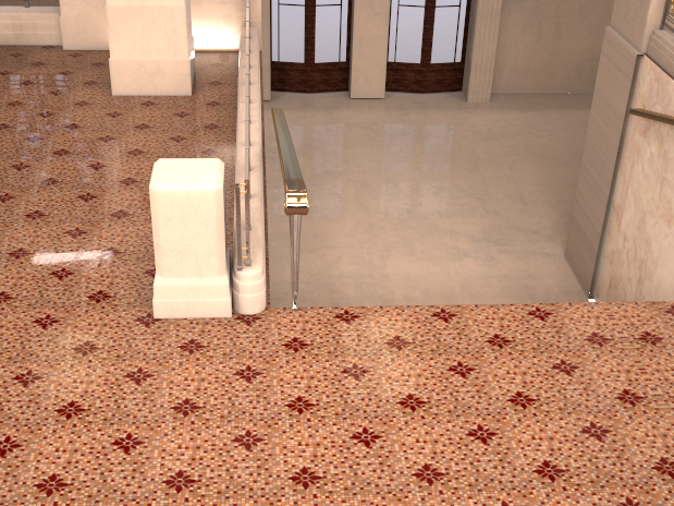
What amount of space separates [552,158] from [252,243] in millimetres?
10517

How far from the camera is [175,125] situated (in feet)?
26.4

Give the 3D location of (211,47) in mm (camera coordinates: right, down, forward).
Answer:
(-1264, -2062, 9840)

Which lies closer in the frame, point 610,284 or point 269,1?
point 610,284

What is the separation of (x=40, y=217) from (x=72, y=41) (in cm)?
375

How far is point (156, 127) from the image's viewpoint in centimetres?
800

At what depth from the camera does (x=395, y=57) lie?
17515 millimetres

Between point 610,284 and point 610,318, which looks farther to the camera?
point 610,284

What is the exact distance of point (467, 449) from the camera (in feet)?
14.8

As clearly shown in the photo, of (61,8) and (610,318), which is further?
(61,8)

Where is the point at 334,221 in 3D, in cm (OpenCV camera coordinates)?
(-3, -42, 1320)

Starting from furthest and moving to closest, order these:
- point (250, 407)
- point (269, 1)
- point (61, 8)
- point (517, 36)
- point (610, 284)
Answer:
point (517, 36) > point (269, 1) > point (610, 284) > point (61, 8) > point (250, 407)

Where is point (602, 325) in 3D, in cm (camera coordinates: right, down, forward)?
(153, 42, 553)

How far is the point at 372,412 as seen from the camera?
4.75 meters

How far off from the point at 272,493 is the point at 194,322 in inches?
58.3

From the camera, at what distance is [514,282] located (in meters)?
11.9

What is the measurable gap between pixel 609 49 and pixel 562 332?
640 cm

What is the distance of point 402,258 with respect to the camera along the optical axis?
40.5ft

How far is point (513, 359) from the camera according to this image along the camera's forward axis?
5.20 metres

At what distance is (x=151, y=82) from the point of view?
28.2ft

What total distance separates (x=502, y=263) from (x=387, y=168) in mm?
3201

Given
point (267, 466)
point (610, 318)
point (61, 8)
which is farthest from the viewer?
point (61, 8)

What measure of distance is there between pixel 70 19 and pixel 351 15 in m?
8.28
